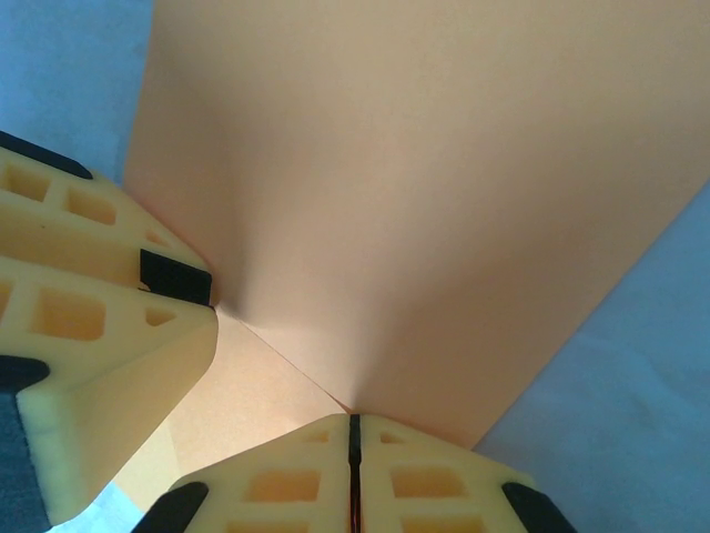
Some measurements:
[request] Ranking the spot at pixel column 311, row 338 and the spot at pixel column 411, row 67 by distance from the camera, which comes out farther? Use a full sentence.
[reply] Of the spot at pixel column 311, row 338 and the spot at pixel column 411, row 67, the one sitting further away is the spot at pixel column 311, row 338.
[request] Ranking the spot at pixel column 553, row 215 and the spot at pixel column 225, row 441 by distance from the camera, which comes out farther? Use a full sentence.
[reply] Of the spot at pixel column 553, row 215 and the spot at pixel column 225, row 441, the one sitting further away is the spot at pixel column 225, row 441.
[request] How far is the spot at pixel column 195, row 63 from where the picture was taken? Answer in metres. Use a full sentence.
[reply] The distance between the lens and the spot at pixel column 195, row 63 is 0.087 m.
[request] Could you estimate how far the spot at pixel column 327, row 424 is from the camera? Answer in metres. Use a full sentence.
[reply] By my estimate, the spot at pixel column 327, row 424 is 0.084 m from the camera.
